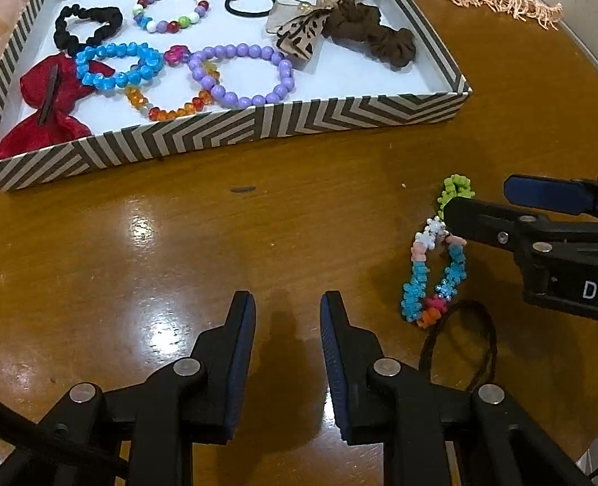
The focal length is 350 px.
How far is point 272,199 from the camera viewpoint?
192 millimetres

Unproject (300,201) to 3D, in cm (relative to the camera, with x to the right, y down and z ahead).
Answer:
(0.1, -2.3, 19.4)

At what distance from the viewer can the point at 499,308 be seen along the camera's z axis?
0.189m

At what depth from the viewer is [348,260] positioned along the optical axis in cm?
18.6

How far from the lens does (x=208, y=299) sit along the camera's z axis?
0.171m

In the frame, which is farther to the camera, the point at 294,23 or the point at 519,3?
the point at 519,3

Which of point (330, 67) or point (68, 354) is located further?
point (330, 67)

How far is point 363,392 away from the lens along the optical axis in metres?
0.078

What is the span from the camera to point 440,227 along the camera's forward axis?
192 mm

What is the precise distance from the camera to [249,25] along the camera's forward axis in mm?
231

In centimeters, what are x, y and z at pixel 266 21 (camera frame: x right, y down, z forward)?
(-2.6, -17.7, 23.5)

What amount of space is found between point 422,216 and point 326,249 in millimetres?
65

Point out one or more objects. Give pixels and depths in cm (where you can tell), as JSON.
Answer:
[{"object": "striped tray", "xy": [233, 128], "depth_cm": 17.9}, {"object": "leopard bow", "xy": [323, 5], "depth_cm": 22.9}, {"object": "purple bead bracelet", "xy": [241, 75]}, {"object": "thin black hair tie", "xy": [463, 342]}, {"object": "multicolour flower-bead bracelet", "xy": [435, 269]}]

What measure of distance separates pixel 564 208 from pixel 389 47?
16.8 centimetres

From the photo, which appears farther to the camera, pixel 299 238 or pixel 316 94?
pixel 316 94

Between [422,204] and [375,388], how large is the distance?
0.494ft

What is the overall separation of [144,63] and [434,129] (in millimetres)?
213

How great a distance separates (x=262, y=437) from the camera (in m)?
0.153
